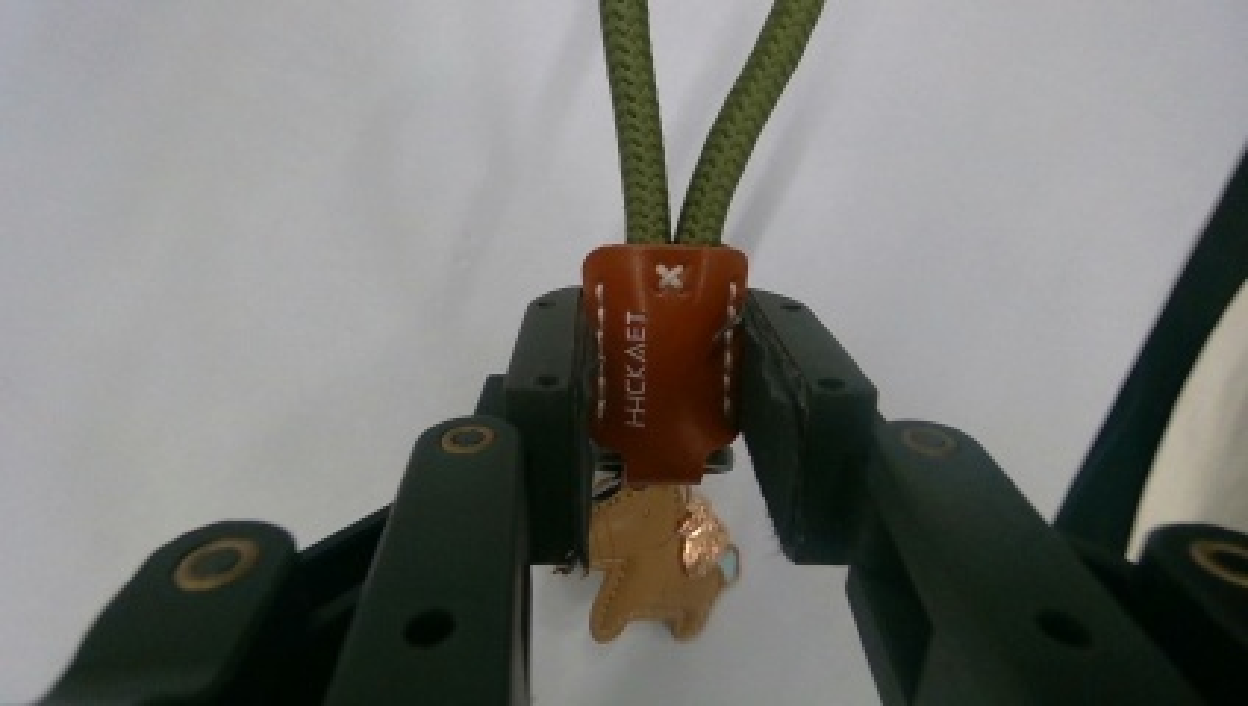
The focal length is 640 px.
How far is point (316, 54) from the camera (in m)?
0.15
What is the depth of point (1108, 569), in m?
0.07
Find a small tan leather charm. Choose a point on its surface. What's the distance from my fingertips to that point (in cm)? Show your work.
Where the fingertips would meet: pixel (652, 325), depth ≈ 10.8 cm
Small tan leather charm: pixel (657, 575), depth ≈ 15.8 cm
Ahead = object depth − fingertip depth = 15.8 − 10.8 = 5.0 cm
Right of the fingertips ≈ 0.4 cm
Down from the fingertips ≈ 5.9 cm
Distance = √(ahead² + right² + down²) = √(5.0² + 0.4² + 5.9²) = 7.7 cm
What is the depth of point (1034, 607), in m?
0.05
